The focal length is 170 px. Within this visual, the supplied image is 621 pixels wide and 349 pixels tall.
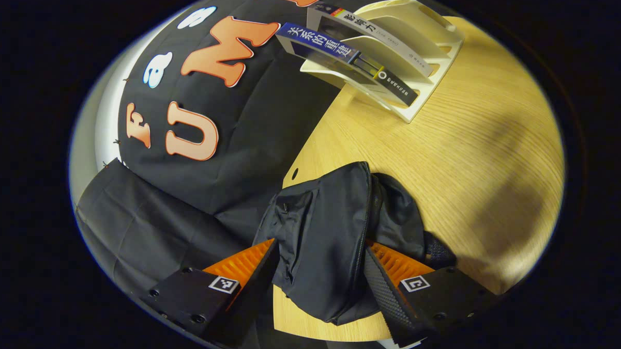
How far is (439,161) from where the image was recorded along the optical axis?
15.0cm

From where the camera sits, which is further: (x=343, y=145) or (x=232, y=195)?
(x=232, y=195)

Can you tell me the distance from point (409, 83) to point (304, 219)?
0.360 m

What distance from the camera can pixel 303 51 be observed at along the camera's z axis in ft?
0.772

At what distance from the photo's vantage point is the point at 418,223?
128mm

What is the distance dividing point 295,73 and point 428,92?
54.5 cm

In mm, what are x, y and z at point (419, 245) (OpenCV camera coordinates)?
(95, 71, 110)

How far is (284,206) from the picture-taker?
0.409 m

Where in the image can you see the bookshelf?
[429, 50]

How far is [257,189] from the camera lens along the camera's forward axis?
93.3 cm

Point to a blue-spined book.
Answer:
[327,43]

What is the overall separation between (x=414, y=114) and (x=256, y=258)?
286 millimetres

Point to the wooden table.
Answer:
(476,158)

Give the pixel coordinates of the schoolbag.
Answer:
(327, 236)

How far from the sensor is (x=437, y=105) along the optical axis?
0.167 meters

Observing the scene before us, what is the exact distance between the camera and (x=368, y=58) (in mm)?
174

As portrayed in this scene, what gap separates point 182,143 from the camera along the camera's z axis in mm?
667

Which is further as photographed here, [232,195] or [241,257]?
[232,195]

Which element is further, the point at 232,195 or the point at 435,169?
the point at 232,195

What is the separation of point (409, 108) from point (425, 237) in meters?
0.220

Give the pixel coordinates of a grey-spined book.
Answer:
[378, 32]

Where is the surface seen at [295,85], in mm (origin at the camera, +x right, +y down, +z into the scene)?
(-63, -414, 590)
